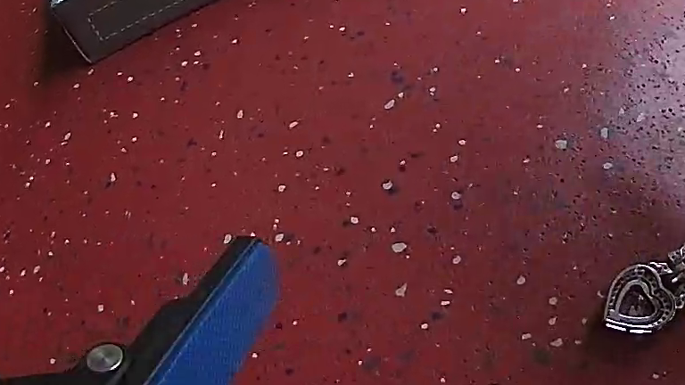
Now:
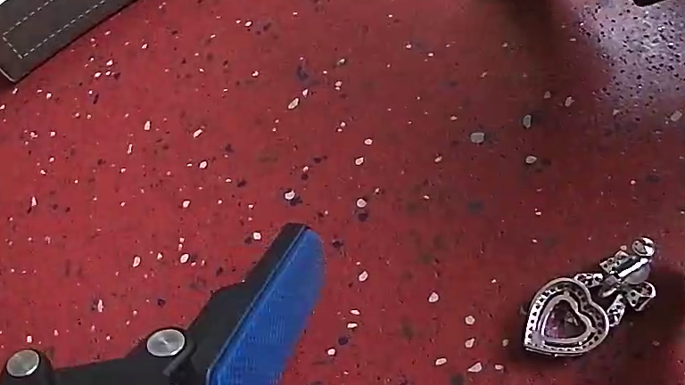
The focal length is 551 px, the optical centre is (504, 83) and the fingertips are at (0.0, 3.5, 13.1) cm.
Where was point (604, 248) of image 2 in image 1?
[670, 243]
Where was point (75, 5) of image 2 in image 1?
out of view
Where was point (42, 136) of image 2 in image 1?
[123, 117]
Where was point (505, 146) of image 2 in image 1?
[585, 153]
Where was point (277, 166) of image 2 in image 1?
[375, 158]
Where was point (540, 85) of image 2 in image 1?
[616, 102]
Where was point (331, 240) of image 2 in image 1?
[427, 226]
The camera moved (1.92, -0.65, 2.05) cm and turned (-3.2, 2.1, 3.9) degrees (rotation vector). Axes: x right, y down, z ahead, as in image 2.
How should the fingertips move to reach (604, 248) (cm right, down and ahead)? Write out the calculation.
In image 1: (670, 243)
Lens distortion: too large to triangulate
Depth ≈ 12.8 cm
Right of the camera ≈ 2.4 cm
Down from the camera ≈ 4.0 cm
Offset = (right, down, depth) − fingertips = (2.4, 4.0, 12.8) − (0.0, 3.5, 13.1) = (2.4, 0.5, -0.3) cm
Would closing now pinch that exact spot? maybe
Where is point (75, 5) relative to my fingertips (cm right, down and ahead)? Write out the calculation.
In image 1: out of view, so can't triangulate
Depth ≈ 16.8 cm
Right of the camera ≈ -17.0 cm
Down from the camera ≈ -3.1 cm
Offset = (right, down, depth) − fingertips = (-17.0, -3.1, 16.8) − (0.0, 3.5, 13.1) = (-17.0, -6.6, 3.7) cm
Would closing now pinch that exact spot? no
